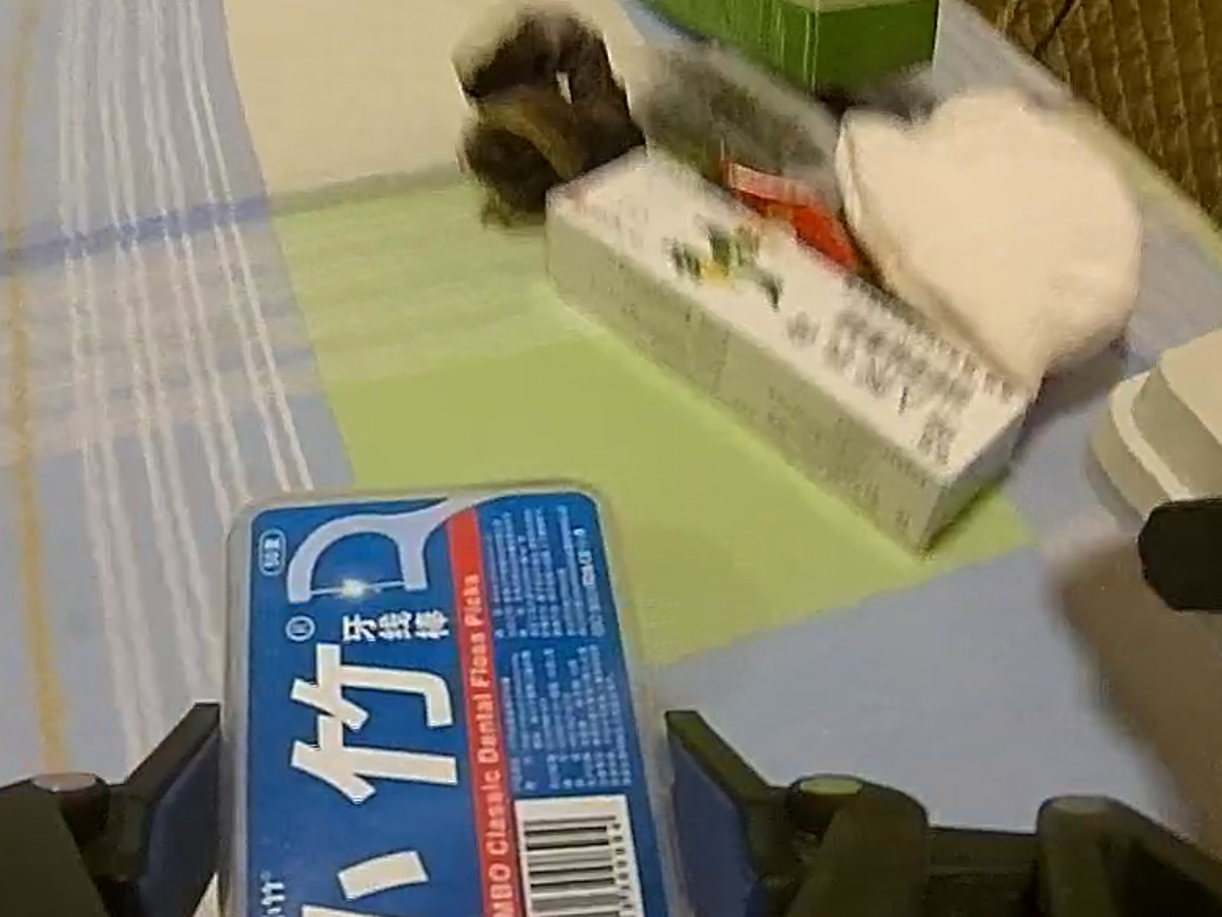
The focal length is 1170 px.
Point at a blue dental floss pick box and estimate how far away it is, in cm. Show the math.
Location: (451, 742)
Opposite edges: (223, 779), (655, 767)
Span in pixels = √((655 − 223)² + (779 − 767)²) = 432 px
Real span ≈ 5.0 cm
Distance from the camera = focal length × real span / span in pixels = 1170 × 5.0 / 432 = 13.5 cm
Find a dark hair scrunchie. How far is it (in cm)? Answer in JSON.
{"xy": [545, 115], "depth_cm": 31.0}
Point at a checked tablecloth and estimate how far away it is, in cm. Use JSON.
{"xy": [107, 334], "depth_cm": 29.8}
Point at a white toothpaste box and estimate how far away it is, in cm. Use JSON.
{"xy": [780, 350], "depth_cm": 26.1}
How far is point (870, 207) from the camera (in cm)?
28.3
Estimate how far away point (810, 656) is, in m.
0.236
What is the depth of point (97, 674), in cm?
22.9
